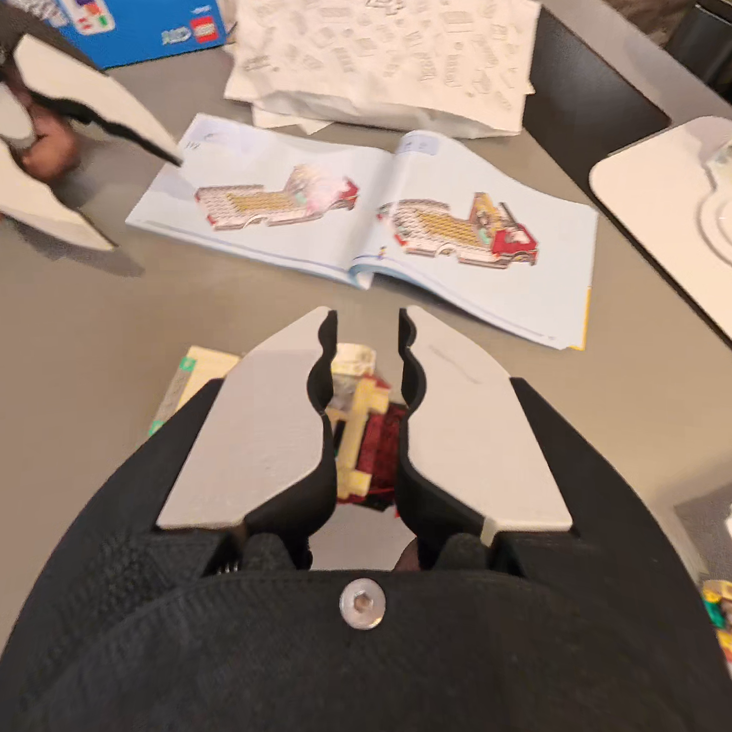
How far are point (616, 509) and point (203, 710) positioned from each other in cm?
6.5

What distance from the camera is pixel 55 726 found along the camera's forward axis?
0.144ft

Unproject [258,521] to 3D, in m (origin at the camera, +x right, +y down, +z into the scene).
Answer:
(-0.018, 0.026, 0.067)

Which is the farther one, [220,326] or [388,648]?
[220,326]

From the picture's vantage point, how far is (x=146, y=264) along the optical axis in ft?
0.941

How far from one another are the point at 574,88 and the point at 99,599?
1.569ft

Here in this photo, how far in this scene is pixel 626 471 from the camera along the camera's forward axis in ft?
0.800

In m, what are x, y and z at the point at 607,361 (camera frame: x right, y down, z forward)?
(0.167, -0.004, 0.265)

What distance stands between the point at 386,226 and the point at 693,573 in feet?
0.901

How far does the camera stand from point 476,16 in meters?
0.298

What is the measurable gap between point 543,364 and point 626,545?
22.1 cm

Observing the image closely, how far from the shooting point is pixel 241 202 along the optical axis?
30.0 centimetres

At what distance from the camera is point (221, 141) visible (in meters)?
0.320

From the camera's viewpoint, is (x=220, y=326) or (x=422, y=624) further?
(x=220, y=326)

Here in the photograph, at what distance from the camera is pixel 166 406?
23.0 centimetres

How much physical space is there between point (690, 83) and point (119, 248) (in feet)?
1.766

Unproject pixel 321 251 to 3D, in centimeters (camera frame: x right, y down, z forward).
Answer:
(-3.3, -8.7, 28.2)

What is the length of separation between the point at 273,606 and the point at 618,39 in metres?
0.554

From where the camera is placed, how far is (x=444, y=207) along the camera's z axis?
0.863ft

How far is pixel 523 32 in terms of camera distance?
30.6 cm
